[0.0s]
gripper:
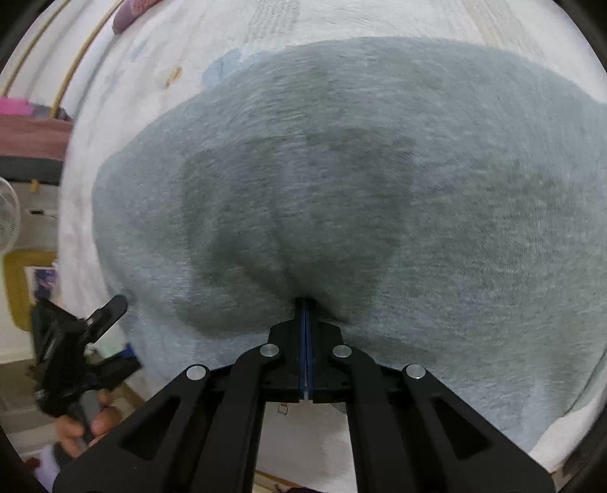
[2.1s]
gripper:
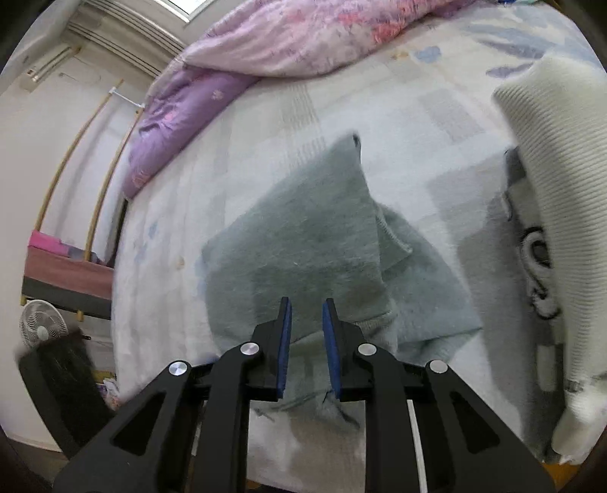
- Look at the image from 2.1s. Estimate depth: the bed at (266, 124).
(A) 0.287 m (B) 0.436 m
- B
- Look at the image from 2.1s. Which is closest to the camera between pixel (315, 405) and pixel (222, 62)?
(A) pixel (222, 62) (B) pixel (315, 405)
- B
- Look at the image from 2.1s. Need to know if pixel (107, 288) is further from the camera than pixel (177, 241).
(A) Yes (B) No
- A
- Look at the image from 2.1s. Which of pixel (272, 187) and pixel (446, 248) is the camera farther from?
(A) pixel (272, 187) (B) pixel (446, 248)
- A
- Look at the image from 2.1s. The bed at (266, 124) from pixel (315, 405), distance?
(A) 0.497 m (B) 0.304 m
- A
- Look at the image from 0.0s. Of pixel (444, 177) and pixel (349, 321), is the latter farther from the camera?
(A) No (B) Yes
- B
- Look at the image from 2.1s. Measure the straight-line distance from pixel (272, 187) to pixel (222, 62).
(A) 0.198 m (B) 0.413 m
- B
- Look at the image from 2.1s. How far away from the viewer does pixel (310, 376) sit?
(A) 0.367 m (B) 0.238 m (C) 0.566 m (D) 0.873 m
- B
